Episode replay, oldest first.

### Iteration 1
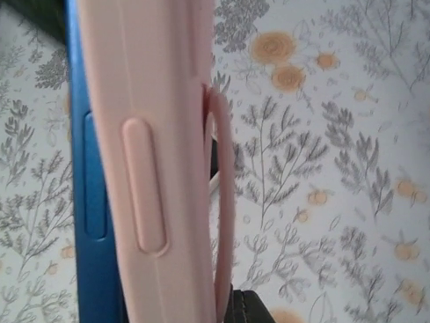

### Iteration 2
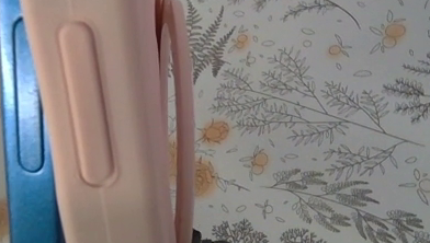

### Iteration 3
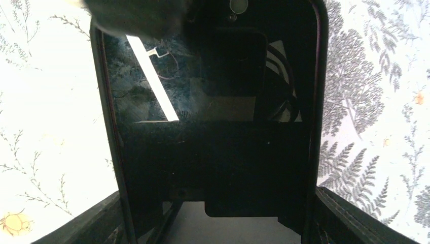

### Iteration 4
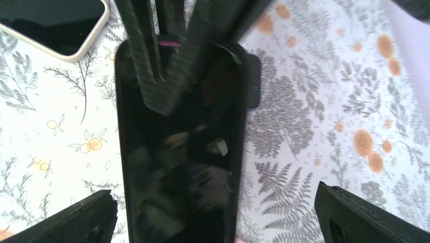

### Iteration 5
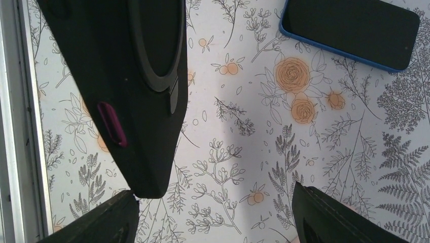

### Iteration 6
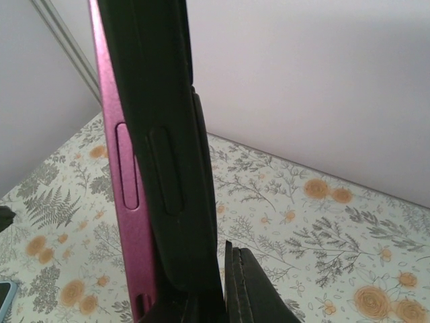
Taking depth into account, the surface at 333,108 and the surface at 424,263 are 0.232 meters apart.
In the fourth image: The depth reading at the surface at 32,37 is 0.201 meters.
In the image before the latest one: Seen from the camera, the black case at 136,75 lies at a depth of 0.063 meters.
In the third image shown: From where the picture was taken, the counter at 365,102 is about 0.231 meters away.
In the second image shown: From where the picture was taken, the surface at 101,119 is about 0.049 meters away.
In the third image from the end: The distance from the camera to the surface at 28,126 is 0.200 meters.
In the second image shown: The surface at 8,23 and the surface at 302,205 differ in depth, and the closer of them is the surface at 8,23.
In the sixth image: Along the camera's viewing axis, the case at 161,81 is 0.046 meters out.
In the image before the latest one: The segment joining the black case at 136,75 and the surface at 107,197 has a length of 0.198 meters.
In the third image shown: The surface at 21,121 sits 0.160 meters from the camera.
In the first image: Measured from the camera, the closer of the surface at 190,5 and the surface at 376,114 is the surface at 190,5.
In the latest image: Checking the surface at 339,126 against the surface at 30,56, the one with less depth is the surface at 339,126.
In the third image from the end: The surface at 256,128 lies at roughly 0.278 meters from the camera.
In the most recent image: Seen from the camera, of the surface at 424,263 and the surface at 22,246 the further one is the surface at 22,246.
